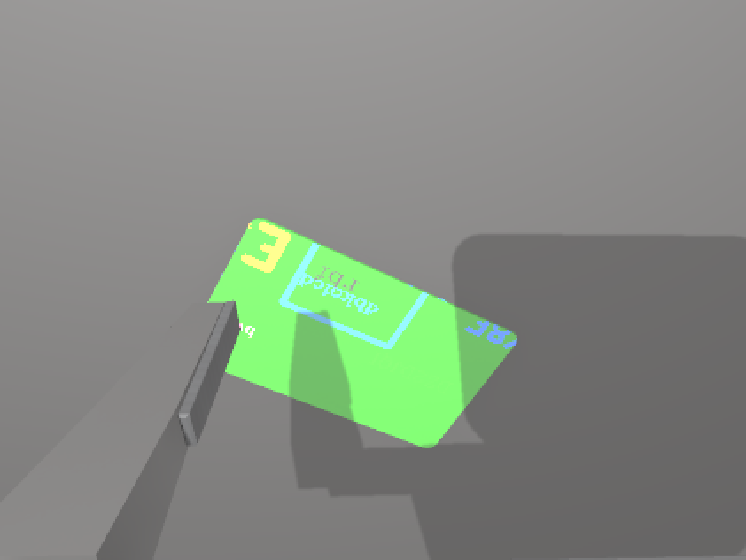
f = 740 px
By how much should the gripper move forward to bring its tips level with the card? Reply in plain English.
Answer: The gripper's remaining advance to be level with the card is 0.056 m.
By how much should the gripper move forward to bring its tips level with the surface at (162, 25)? Reply in plain English.
Answer: The gripper's remaining advance to be level with the surface at (162, 25) is 0.056 m.
Which direction and how far sideways to align the fingertips with the card? Reply in plain English.
Answer: Measured left/right from the fingertips, the card sits 0.038 m left.
alignment move for the surface at (162, 25)? Reply in plain English.
Answer: The lateral and vertical move bringing the gripper in line with the surface at (162, 25) is 0.076 m left and 0.041 m up.
